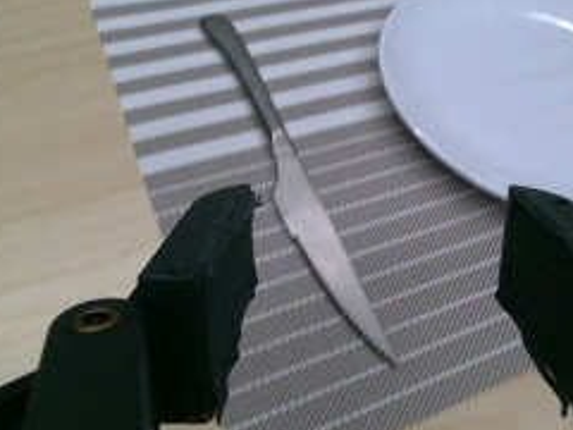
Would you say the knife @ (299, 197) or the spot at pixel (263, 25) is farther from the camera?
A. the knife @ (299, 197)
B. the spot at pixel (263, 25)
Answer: B
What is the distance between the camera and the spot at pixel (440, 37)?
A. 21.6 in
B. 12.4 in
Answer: B
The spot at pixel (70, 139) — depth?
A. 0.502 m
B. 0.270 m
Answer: B
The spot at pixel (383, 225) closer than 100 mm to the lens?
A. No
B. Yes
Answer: A
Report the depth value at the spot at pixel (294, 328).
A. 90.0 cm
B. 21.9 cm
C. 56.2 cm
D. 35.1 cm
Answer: B
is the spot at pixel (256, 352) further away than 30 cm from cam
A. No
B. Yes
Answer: A
